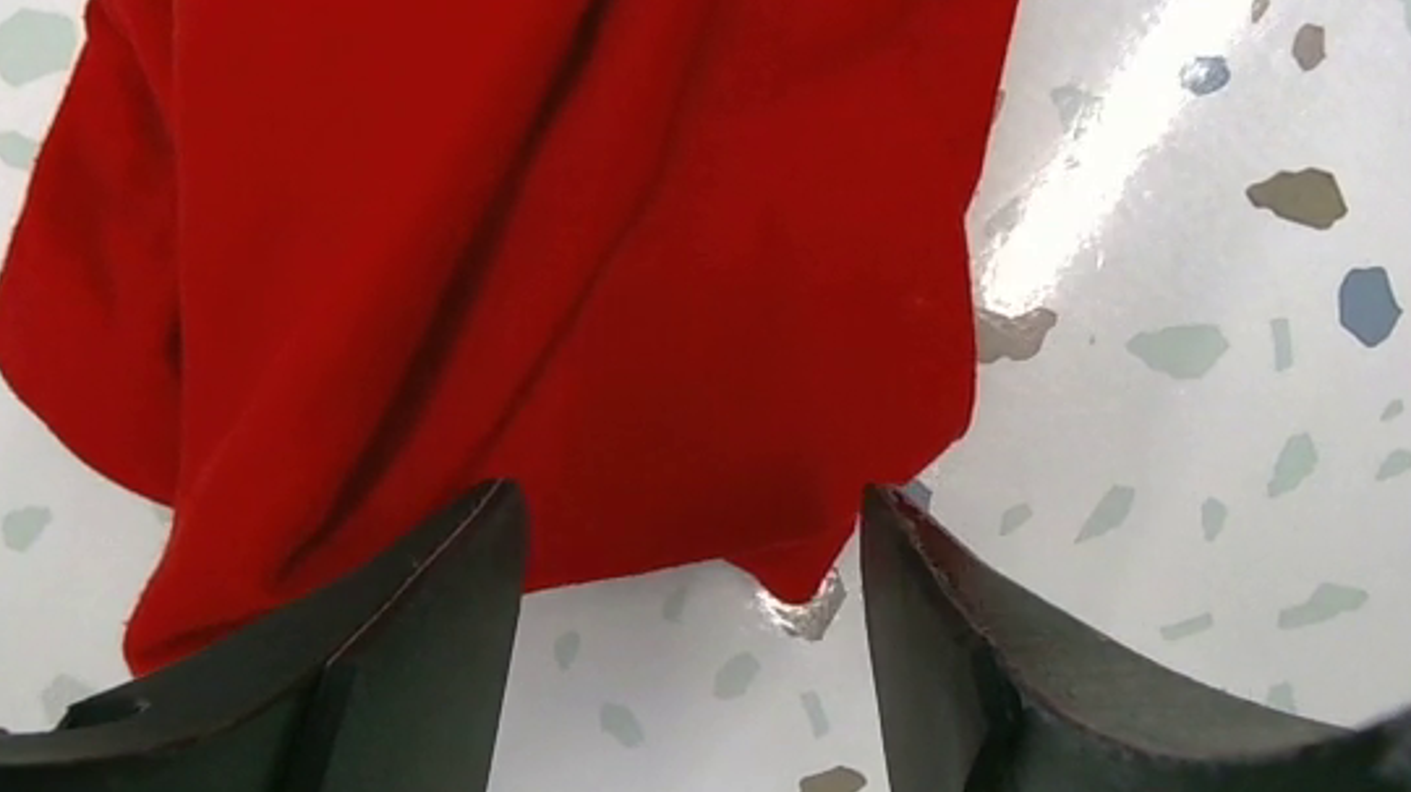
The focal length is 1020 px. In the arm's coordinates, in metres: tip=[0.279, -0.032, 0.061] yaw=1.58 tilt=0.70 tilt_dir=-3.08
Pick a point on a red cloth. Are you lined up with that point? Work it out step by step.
Red cloth: pixel (610, 286)
Spot straight below the gripper: (707, 436)
Offset right in the picture ≈ -0.018 m
Offset up in the picture ≈ 0.028 m
Picture right, in the arm's axes = (cos(yaw), sin(yaw)) = (cos(1.58), sin(1.58)) = (-0.009, 1.000)
Picture up, in the arm's axes = (-sin(yaw), cos(yaw)) = (-1.000, -0.009)
Move = offset right · picture right + offset up · picture up = -0.018 · (-0.009, 1.000) + 0.028 · (-1.000, -0.009) = (-0.028, -0.018) m
New position = tip + move = (0.279, -0.032) + (-0.028, -0.018) = (0.251, -0.050) m
Distance to move = √((-0.028)² + (-0.018)²) = 0.033 m
Lined up (within 0.02 m)? 0.033 ≥ 0.02, so no
